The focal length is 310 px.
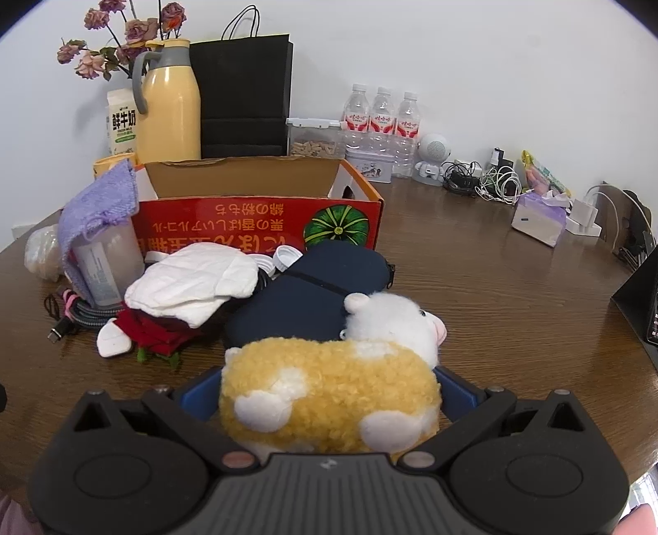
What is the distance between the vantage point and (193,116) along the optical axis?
0.529 meters

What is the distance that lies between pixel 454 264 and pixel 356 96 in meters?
0.544

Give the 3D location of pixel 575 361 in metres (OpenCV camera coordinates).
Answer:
(0.227, 0.079, 0.204)

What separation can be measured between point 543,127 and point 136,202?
1034mm

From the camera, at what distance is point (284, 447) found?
3.28 inches

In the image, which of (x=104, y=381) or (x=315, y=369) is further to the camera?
(x=104, y=381)

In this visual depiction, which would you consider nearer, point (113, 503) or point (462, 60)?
point (113, 503)

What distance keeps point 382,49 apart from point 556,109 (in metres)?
0.579

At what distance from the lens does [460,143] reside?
75.4 cm

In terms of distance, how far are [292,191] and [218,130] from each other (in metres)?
0.313

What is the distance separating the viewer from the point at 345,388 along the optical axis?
87 millimetres

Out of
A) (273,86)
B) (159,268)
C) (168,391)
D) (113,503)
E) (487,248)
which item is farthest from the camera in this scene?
(273,86)

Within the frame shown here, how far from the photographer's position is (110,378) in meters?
0.155

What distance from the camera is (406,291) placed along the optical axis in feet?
0.917

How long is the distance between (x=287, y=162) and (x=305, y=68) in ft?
1.293

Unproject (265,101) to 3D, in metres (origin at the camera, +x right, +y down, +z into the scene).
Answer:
(-0.137, -0.368, 0.599)

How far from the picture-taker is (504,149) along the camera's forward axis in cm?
75.4

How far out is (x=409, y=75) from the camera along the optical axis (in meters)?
0.668

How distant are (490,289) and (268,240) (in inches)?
9.23

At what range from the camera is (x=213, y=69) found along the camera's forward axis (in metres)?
0.556

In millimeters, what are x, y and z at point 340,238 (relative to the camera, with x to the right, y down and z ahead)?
(10, -27, 283)

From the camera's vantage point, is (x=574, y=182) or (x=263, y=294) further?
(x=574, y=182)

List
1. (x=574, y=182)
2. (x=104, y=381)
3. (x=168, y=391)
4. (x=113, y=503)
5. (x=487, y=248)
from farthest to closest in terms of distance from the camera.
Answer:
1. (x=574, y=182)
2. (x=487, y=248)
3. (x=104, y=381)
4. (x=168, y=391)
5. (x=113, y=503)
